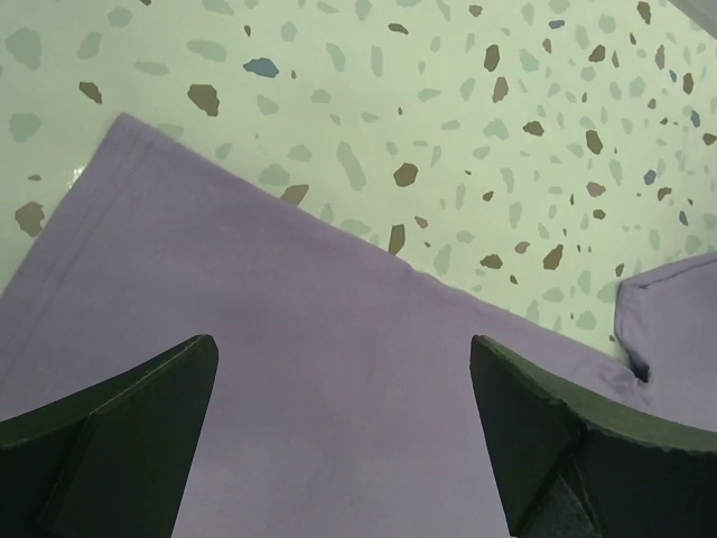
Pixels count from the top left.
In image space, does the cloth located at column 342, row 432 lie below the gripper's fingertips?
Yes.
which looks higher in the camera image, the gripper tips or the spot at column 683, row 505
In the camera image, the gripper tips appear higher than the spot at column 683, row 505.
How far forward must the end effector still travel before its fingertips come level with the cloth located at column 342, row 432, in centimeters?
Looks like 3.0cm.
